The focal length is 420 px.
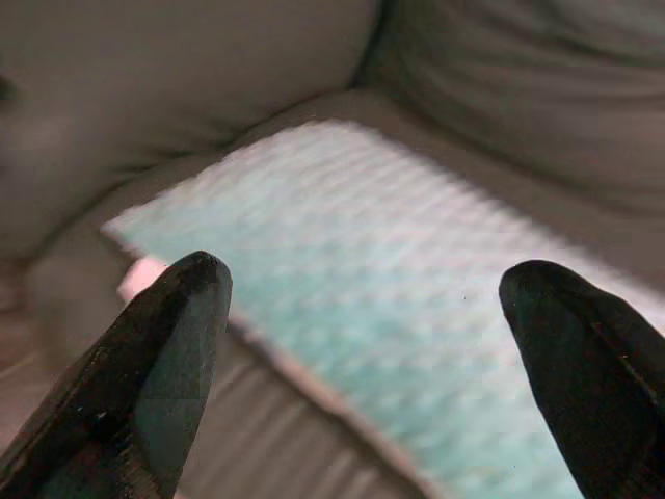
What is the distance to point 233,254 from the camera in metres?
0.256

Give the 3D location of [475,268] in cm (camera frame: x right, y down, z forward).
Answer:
(8.3, 1.3, 24.6)

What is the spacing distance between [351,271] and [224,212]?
9.4cm

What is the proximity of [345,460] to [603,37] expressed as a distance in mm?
494

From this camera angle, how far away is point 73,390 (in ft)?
0.196

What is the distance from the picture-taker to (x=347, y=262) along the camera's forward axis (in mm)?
244

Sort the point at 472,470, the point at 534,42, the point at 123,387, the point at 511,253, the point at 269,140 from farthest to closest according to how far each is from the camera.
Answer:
the point at 534,42 → the point at 269,140 → the point at 511,253 → the point at 472,470 → the point at 123,387

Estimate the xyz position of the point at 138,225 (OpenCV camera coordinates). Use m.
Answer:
(-0.137, -0.015, 0.295)

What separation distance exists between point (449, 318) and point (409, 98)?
0.435 m

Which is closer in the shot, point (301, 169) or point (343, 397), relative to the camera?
point (343, 397)

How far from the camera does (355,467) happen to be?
264 millimetres

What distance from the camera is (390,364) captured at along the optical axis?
0.701 ft

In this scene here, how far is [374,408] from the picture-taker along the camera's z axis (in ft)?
0.675

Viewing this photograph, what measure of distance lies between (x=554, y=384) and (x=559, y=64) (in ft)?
1.655

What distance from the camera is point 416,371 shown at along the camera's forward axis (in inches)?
8.28

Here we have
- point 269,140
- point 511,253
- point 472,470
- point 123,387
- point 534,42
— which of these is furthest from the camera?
point 534,42

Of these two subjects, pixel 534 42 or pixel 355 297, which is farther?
pixel 534 42

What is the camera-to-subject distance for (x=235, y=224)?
26.7 cm

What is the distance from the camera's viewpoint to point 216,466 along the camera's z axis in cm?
27.6

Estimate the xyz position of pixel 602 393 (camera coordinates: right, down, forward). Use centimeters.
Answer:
(4.3, 2.4, 6.8)

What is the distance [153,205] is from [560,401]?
291 mm

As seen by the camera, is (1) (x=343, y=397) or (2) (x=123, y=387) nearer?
(2) (x=123, y=387)

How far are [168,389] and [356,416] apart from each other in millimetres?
155
